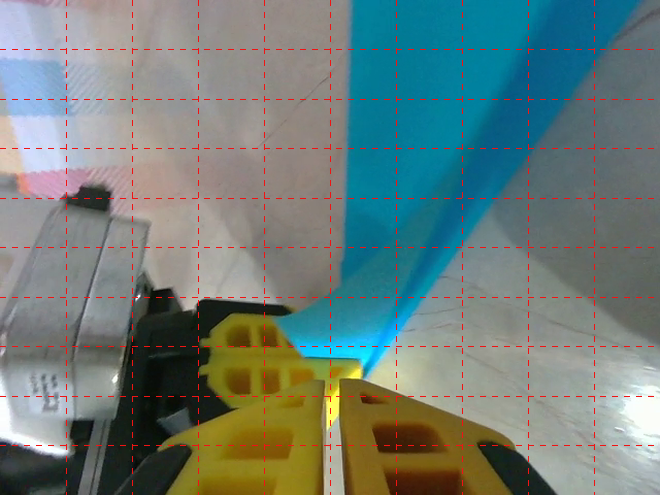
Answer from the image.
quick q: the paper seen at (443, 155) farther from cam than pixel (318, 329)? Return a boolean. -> False
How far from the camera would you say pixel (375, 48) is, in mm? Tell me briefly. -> The distance between the lens and pixel (375, 48) is 133 mm.
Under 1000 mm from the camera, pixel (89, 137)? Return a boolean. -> True
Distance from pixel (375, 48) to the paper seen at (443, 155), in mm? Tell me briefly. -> The paper seen at (443, 155) and pixel (375, 48) sit about 44 mm from each other.
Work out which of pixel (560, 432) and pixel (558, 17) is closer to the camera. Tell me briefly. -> The nearer to the camera, of pixel (560, 432) and pixel (558, 17), is pixel (558, 17).
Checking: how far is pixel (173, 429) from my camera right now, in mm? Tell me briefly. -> The camera sees pixel (173, 429) at a depth of 135 mm.
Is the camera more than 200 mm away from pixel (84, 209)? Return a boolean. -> False
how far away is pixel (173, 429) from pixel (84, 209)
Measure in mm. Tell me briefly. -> Straight-line distance, pixel (84, 209) to pixel (173, 429): 78 mm.
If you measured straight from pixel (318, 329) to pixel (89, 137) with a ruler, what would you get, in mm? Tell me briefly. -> The distance from pixel (318, 329) to pixel (89, 137) is 530 mm.
